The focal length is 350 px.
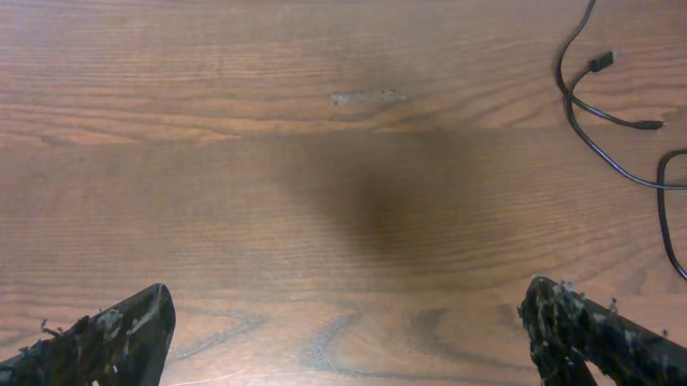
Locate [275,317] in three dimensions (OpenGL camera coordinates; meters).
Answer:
(-0.056, -0.111, -0.304)

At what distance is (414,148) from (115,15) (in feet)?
1.30

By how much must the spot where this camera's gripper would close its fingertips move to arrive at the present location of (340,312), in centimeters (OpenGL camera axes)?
(0.1, -7.2, -21.2)

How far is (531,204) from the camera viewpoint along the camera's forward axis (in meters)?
0.35

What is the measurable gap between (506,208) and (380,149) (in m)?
0.14

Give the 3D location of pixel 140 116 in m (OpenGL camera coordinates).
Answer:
(-0.215, 0.081, -0.373)

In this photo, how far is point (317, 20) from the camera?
0.43m

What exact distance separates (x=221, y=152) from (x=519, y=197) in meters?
0.30

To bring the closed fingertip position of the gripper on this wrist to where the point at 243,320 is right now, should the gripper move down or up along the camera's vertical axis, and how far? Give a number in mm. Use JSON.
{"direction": "down", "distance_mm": 77}

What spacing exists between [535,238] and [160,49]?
0.46 meters

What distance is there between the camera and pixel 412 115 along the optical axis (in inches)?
14.99

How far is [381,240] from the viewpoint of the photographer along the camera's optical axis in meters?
0.33

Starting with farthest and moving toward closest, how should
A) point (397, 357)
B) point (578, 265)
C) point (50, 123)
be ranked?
point (50, 123) > point (578, 265) > point (397, 357)

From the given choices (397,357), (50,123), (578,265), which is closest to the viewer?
(397,357)

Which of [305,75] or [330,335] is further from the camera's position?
[305,75]

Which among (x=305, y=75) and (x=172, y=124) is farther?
(x=305, y=75)

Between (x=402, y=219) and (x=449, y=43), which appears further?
(x=449, y=43)

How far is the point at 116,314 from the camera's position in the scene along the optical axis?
75 millimetres

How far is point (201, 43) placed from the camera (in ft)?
1.35

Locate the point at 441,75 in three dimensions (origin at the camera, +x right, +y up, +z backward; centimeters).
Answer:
(11.7, 13.4, -40.1)

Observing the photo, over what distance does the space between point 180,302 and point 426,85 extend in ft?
1.10

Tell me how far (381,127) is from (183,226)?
224 mm

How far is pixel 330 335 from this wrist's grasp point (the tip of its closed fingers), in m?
0.22

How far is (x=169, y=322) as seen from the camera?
93 mm

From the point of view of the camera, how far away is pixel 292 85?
0.39 m

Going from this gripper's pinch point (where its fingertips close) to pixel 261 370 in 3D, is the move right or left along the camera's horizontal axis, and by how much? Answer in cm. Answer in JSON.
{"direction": "left", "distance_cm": 6.5}

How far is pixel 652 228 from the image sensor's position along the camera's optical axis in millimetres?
339
